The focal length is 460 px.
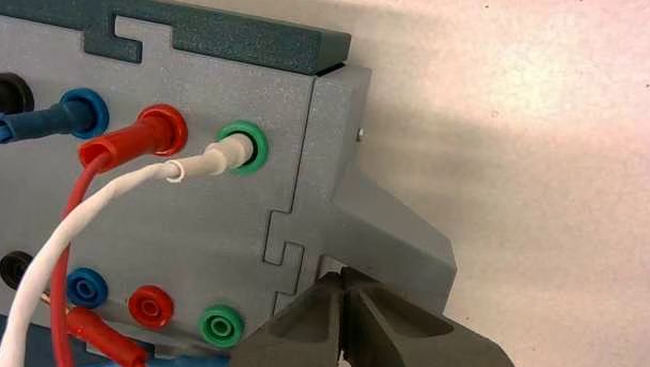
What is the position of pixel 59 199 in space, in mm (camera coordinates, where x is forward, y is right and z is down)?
(137, -81, 5)

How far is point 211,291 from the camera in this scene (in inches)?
5.44

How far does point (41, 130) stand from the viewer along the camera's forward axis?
0.108 meters

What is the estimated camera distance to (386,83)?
0.197 m

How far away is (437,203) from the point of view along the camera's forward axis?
0.679ft

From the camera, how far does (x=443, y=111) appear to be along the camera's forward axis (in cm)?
19.6

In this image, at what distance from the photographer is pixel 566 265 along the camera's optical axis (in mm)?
204

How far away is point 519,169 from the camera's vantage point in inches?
7.74

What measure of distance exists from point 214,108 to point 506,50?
124mm

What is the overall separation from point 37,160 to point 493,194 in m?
0.174

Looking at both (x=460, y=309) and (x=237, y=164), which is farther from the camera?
(x=460, y=309)

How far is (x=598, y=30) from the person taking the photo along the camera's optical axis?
0.581 ft

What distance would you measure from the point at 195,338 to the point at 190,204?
4.6 cm

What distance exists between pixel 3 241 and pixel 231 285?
7.8 centimetres

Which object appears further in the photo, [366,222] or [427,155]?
[427,155]

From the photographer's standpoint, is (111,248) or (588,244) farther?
(588,244)

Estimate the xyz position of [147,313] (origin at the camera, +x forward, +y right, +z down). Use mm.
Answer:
(142, -56, 41)
